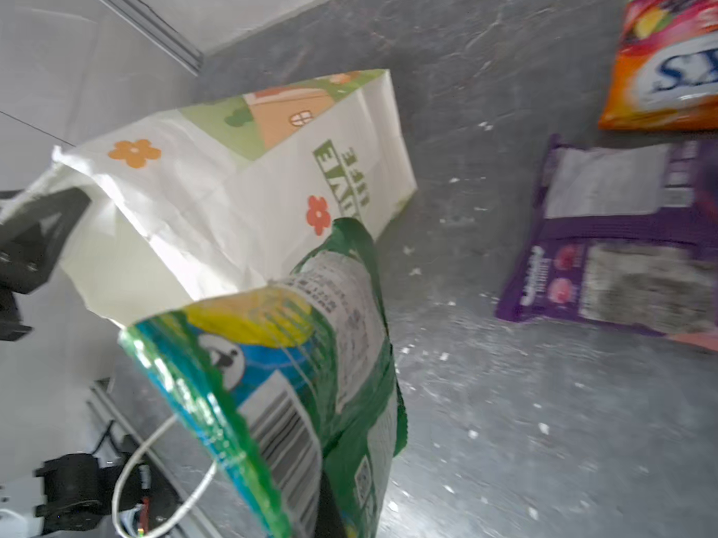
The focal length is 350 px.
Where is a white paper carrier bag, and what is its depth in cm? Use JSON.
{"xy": [218, 186], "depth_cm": 20.2}
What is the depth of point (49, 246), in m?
0.247
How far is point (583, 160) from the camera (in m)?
0.268
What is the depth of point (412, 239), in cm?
35.7
